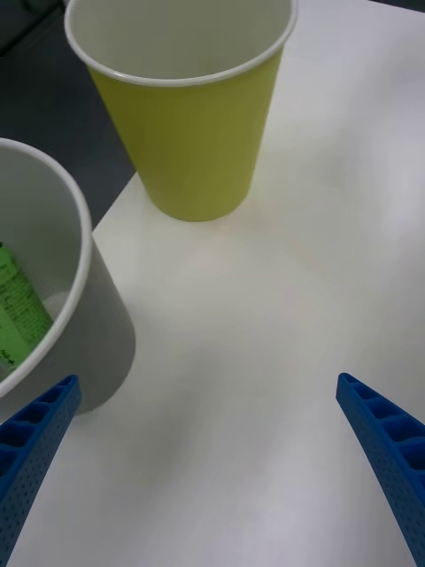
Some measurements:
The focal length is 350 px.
I'd like the distance from the camera to the gray bin at column 104, row 348. Tell me briefly. Answer: 29.6 cm, roughly.
Is the point at column 212, row 380 at a shallower depth than the green bin at column 189, row 133? Answer yes or no. Answer: No
Can you measure the green bin at column 189, row 133 to the gray bin at column 104, row 348? Tell me briefly. Answer: Just about 21.1 cm.
Between the point at column 212, row 380 and the point at column 273, row 33, what's the distance? Answer in a sentence. Answer: The distance is about 36.8 cm.
The point at column 326, row 248: less than 93 cm from camera? Answer yes or no. Answer: Yes
Which lies at the greater depth: the point at column 273, row 33 or the point at column 332, row 168? Answer in a sentence. Answer: The point at column 332, row 168, it's more distant.
From this vantage point, how far off is the point at column 281, row 11? Answer in a sentence. Answer: I'd estimate 32.1 cm.
